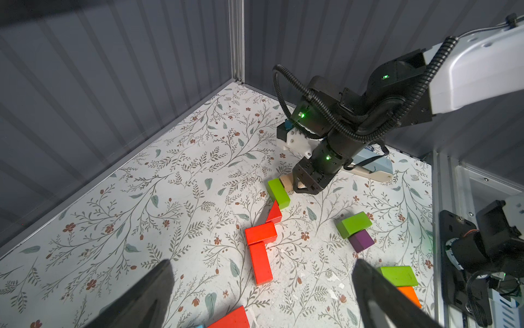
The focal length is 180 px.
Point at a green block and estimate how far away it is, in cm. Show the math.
Position in the image: (357, 222)
Opposite edges: (339, 232), (367, 217)
Span in pixels = sqrt((367 - 339)^2 + (232 - 217)^2) = 32 px
Actual span ≈ 6.8 cm
Depth = focal length * actual span / span in pixels = 180 * 6.8 / 32 = 38.2 cm
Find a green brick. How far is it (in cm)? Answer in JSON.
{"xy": [401, 277], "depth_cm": 32.7}
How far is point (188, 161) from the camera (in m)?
0.478
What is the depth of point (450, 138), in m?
0.526
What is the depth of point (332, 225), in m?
0.405
